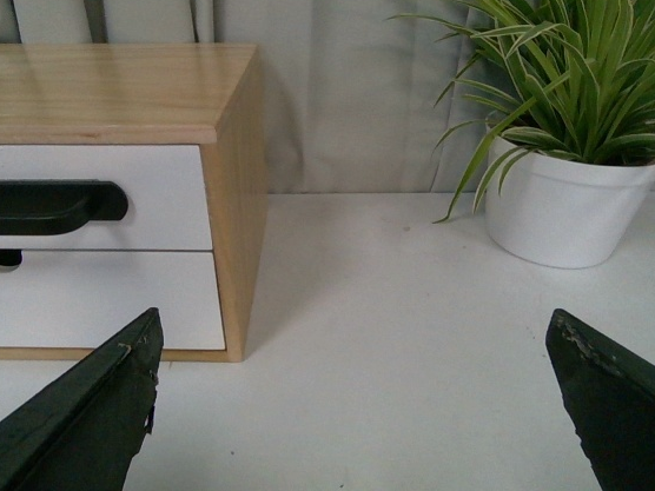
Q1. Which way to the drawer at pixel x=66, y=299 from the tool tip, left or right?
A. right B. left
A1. B. left

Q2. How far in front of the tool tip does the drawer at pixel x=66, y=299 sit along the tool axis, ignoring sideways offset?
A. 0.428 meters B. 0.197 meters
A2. B. 0.197 meters

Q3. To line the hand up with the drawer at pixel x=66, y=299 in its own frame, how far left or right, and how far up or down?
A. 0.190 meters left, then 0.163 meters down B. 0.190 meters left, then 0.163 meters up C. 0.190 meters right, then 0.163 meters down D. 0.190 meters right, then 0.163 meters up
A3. A. 0.190 meters left, then 0.163 meters down

